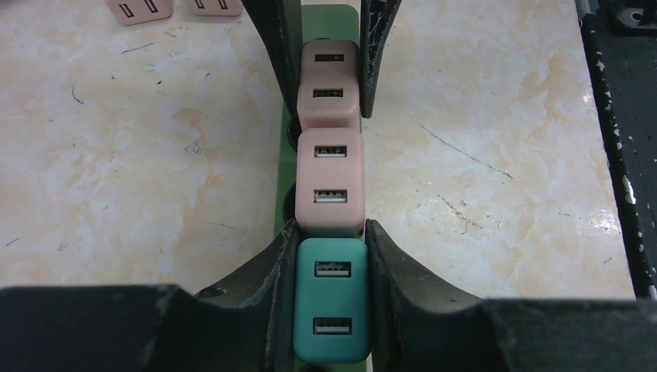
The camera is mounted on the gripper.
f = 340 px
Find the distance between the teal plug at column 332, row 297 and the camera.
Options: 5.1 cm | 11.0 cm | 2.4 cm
11.0 cm
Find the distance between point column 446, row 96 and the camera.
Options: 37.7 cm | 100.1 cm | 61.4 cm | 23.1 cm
23.1 cm
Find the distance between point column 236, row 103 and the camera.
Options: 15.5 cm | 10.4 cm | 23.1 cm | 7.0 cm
23.1 cm
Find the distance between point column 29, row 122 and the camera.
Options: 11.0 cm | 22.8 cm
22.8 cm
